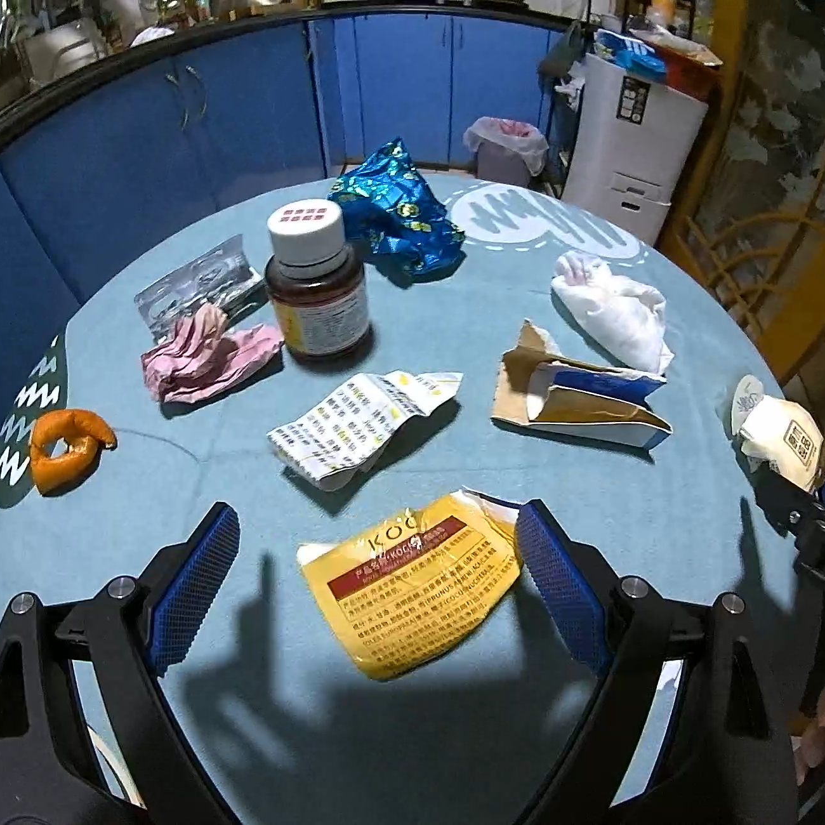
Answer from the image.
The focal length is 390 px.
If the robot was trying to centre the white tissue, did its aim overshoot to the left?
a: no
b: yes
b
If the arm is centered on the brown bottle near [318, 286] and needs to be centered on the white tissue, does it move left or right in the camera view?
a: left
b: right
b
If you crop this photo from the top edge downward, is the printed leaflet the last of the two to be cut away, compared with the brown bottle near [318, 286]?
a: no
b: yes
b
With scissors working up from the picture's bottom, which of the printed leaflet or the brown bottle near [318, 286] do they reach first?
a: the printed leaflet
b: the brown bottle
a
